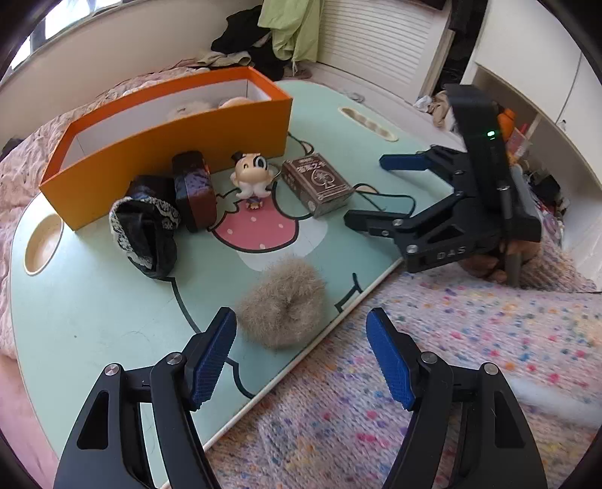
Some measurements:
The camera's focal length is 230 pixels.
(1) Along the viewing direction, how far away is the point at [464, 329] (cm)?
Solution: 12.2
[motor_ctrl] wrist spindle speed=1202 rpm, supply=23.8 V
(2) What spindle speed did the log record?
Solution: 1202 rpm
(3) I want to know how far the fluffy brown scrunchie at [280, 304] is from the camera. In cm, please.
Solution: 12.9
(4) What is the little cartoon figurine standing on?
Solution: The pale green table
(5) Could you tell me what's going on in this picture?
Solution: A gripper with blue-padded jaws reaches toward a pale green cartoon-printed table holding a fluffy ball-like item, a figurine, a card box, a dark pouch and an orange box, while another black gripper is held at the right.
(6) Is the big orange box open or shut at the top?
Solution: Open at the top
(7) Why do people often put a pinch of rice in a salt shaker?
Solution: The rice soaks up moisture so the salt doesn't clump.
(8) Work out which of pixel [145, 371] and pixel [468, 176] is closer to the camera.
Solution: pixel [145, 371]
